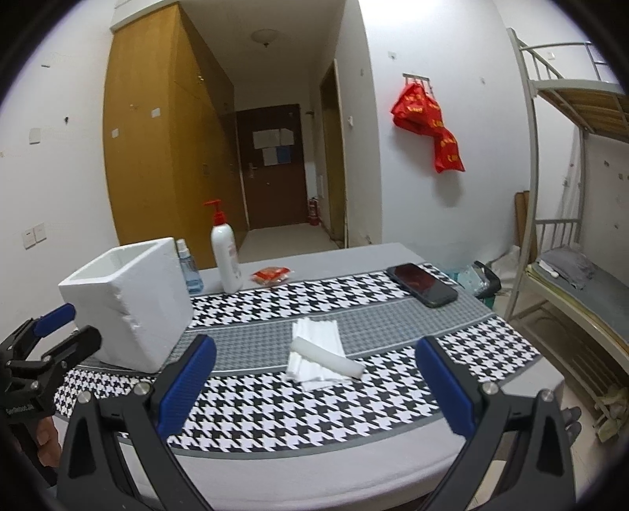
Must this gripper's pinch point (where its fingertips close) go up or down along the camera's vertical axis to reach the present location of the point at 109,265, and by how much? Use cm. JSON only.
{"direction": "up", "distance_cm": 4.1}

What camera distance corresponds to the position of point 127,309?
9.45 inches

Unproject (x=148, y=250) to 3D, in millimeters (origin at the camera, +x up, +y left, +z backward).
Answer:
(26, 256, -306)

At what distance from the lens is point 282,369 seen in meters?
0.301

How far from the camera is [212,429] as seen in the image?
21.0 centimetres

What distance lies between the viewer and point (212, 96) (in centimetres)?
194.1

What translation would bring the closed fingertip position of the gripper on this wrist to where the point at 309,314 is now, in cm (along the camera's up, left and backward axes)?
(-4.4, 1.0, -28.3)

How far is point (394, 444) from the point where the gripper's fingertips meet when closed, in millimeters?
170

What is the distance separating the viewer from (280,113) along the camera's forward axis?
3.286 metres

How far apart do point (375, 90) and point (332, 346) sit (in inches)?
56.57

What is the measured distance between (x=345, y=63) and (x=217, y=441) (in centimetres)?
222.2

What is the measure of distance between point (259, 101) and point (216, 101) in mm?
1341

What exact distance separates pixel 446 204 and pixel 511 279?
35.25 inches

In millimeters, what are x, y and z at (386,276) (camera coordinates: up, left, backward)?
(-20, -156, -513)

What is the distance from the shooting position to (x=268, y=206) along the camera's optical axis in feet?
12.782

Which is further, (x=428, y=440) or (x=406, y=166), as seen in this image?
(x=406, y=166)

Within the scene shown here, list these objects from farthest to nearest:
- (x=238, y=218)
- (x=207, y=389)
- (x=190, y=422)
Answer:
(x=238, y=218), (x=207, y=389), (x=190, y=422)

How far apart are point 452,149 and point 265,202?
3.165 m

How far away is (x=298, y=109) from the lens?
3288mm

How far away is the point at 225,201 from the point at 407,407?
2777mm

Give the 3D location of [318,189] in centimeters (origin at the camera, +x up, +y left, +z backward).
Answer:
(121.6, -5.2, -361.8)

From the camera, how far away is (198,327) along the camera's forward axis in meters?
0.394

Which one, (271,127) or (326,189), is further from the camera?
(271,127)

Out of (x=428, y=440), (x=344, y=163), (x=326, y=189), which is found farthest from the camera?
(x=326, y=189)

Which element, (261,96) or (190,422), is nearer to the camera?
(190,422)

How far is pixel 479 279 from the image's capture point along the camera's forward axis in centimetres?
141.3

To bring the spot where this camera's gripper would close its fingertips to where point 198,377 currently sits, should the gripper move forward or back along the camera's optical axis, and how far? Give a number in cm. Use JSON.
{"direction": "back", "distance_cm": 4.2}
